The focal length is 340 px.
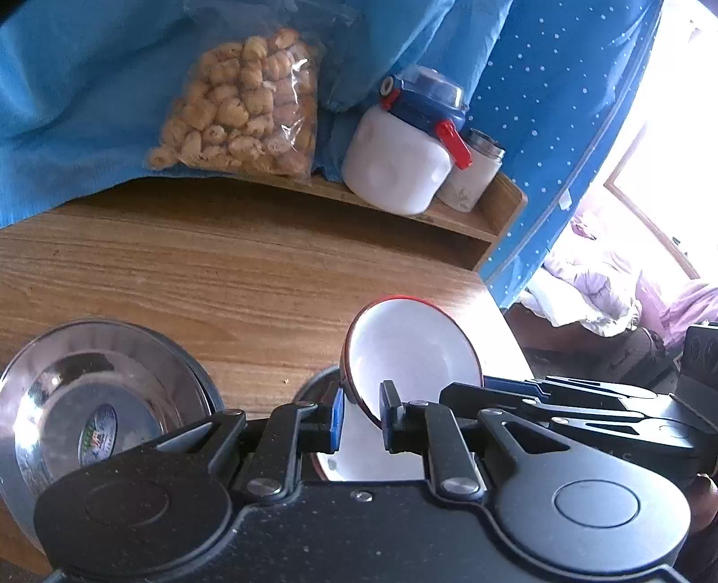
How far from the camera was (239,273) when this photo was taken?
30.1cm

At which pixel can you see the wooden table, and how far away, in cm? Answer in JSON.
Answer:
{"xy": [202, 278], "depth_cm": 27.9}

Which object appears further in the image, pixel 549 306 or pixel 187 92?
pixel 549 306

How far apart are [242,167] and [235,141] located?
2.9 centimetres

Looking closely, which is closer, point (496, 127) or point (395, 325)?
point (395, 325)

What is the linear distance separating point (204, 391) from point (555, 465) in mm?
186

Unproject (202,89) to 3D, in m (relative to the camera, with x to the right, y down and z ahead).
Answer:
(-0.140, -0.194, 0.223)

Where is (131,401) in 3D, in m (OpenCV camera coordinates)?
(-0.148, 0.059, 0.172)

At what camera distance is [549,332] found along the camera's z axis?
4.436ft

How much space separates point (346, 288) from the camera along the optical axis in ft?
1.126

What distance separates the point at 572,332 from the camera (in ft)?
4.602

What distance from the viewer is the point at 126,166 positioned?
0.242 metres

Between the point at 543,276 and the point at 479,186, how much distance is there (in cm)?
96.7

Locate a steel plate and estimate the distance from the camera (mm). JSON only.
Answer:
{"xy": [90, 404], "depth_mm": 156}

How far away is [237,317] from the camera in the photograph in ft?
0.877

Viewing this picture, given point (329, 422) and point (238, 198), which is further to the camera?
point (238, 198)

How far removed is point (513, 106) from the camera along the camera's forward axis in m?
0.385

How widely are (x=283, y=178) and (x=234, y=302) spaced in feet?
0.454

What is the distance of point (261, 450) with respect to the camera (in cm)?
7.1
